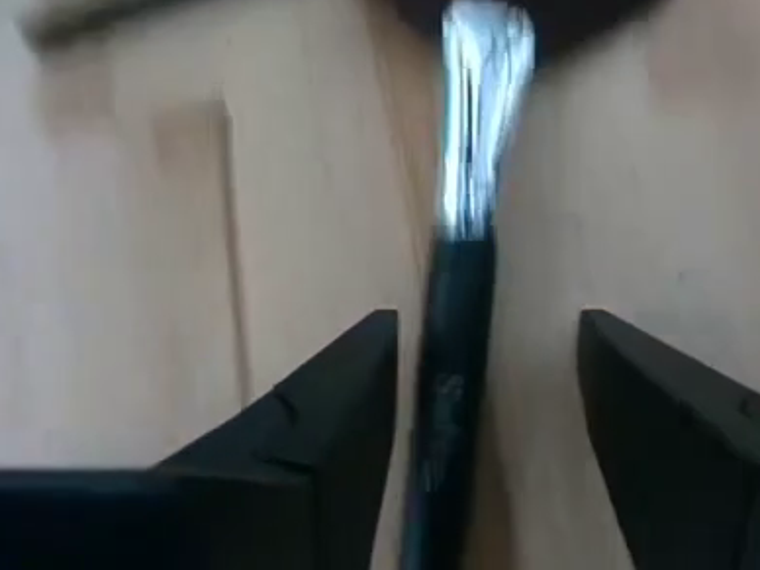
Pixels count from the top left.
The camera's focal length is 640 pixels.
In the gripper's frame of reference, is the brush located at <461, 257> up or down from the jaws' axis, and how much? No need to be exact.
up by 10 mm
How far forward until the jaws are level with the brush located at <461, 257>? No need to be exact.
11 mm
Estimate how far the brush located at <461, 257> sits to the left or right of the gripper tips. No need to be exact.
left by 5 mm
